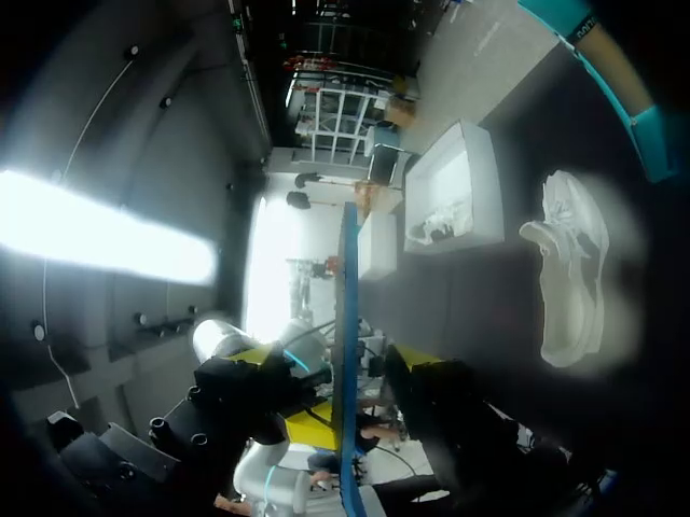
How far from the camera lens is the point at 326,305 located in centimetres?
432.3

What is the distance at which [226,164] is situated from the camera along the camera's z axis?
3.76 meters

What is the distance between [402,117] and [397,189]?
1781 millimetres

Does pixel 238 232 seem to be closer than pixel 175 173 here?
No

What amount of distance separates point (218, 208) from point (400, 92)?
146.35 inches

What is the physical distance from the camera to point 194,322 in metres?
3.14

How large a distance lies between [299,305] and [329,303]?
2.74 metres

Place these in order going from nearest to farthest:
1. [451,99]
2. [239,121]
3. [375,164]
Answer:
[375,164] → [451,99] → [239,121]

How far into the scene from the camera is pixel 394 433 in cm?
216.5

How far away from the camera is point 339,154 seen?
477.0 cm

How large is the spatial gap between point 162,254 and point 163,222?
539 millimetres

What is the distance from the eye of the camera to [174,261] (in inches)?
92.33

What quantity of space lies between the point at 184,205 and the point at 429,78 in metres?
3.86

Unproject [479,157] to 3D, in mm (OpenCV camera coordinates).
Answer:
(317, -229, 402)

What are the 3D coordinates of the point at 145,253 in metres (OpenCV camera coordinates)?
(-2.033, -0.065, 1.762)

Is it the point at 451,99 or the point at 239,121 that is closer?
the point at 451,99

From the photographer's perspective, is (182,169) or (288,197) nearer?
(182,169)

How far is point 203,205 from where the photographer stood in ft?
10.80

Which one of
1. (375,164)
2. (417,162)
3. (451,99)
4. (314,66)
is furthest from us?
(314,66)

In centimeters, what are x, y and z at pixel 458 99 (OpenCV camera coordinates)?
(117.7, -156.3, 157.7)

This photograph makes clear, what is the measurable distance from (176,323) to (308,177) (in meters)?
3.74

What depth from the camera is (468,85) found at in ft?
4.50

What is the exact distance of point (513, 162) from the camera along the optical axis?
35.1 cm
